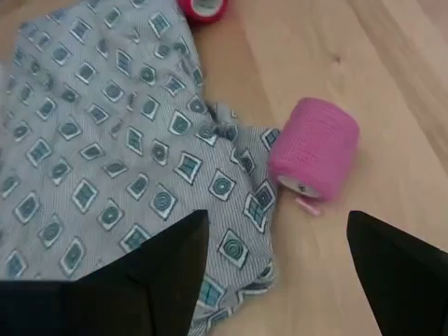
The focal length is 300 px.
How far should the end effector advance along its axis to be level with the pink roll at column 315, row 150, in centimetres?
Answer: 7.7
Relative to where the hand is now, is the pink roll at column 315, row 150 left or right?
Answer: right
